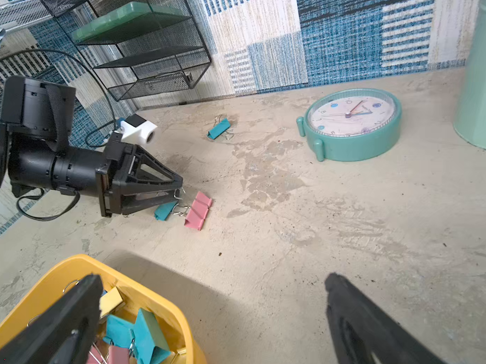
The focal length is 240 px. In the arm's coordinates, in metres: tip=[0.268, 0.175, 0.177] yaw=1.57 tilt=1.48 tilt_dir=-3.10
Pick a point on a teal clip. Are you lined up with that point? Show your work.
Teal clip: at (225, 125)
Where the gripper would land, going straight down: below the image
Gap right in the image ≈ -0.027 m
Gap up in the image ≈ 0.425 m
Image right, in the arm's axes = (cos(yaw), sin(yaw)) = (cos(1.57), sin(1.57)) = (0.001, 1.000)
Image up, in the arm's axes = (-sin(yaw), cos(yaw)) = (-1.000, 0.001)
Move = gap right × image right + gap up × image up = -0.027 × (0.001, 1.000) + 0.425 × (-1.000, 0.001) = (-0.425, -0.027) m
Goal = tip + move = (0.268, 0.175) + (-0.425, -0.027) = (-0.157, 0.148) m
Length of the move = √((-0.425)² + (-0.027)²) = 0.426 m
Lined up (within 0.02 m)? 0.426 ≥ 0.02, so no
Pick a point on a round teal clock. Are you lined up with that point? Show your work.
Round teal clock: at (349, 125)
Where the gripper would land, going straight down: below the image
Gap right in the image ≈ 0.160 m
Gap up in the image ≈ 0.257 m
Image right, in the arm's axes = (cos(yaw), sin(yaw)) = (cos(1.57), sin(1.57)) = (0.001, 1.000)
Image up, in the arm's axes = (-sin(yaw), cos(yaw)) = (-1.000, 0.001)
Move = gap right × image right + gap up × image up = 0.160 × (0.001, 1.000) + 0.257 × (-1.000, 0.001) = (-0.257, 0.160) m
Goal = tip + move = (0.268, 0.175) + (-0.257, 0.160) = (0.011, 0.335) m
Length of the move = √((-0.257)² + 0.160²) = 0.303 m
Lined up (within 0.02 m)? 0.303 ≥ 0.02, so no
